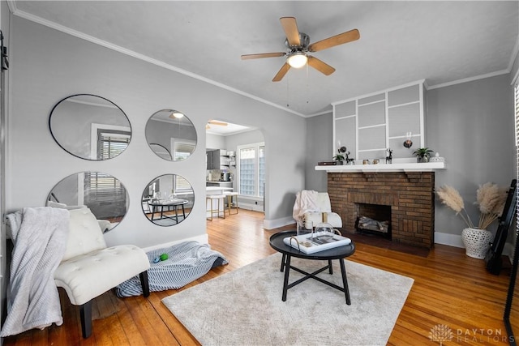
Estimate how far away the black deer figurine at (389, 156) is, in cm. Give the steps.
Edges: (389, 147), (389, 163)
Actual size ~ 28.2 cm
Size in pixels = 163 - 147 = 16 px
Focal length ~ 220 px
Distance from the camera = focal length * actual size / size in pixels = 220 * 28.2 / 16 = 387.8 cm
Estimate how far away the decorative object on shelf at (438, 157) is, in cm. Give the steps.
Edges: (429, 159), (444, 159)
Actual size ~ 24.2 cm
Size in pixels = 444 - 429 = 15 px
Distance from the camera = focal length * actual size / size in pixels = 220 * 24.2 / 15 = 354.9 cm
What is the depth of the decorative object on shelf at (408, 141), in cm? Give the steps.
Edges: (408, 131), (408, 148)
Actual size ~ 29.0 cm
Size in pixels = 148 - 131 = 17 px
Distance from the camera = focal length * actual size / size in pixels = 220 * 29.0 / 17 = 375.3 cm
